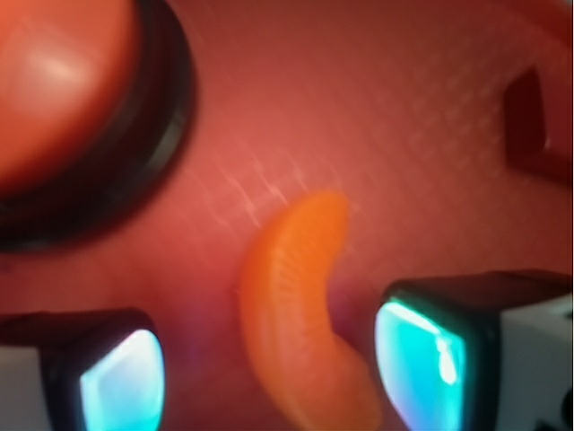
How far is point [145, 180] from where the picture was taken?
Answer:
Approximately 7.3 cm.
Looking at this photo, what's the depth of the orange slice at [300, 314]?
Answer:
Roughly 6.6 cm.
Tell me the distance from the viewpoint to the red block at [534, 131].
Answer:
The camera is 7.8 cm from the red block at [534, 131].
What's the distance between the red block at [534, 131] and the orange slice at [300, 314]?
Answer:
Looks like 8.5 cm.
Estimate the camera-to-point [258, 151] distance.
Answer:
The depth is 8.1 cm.
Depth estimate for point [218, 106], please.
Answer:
Maybe 8.3 cm.
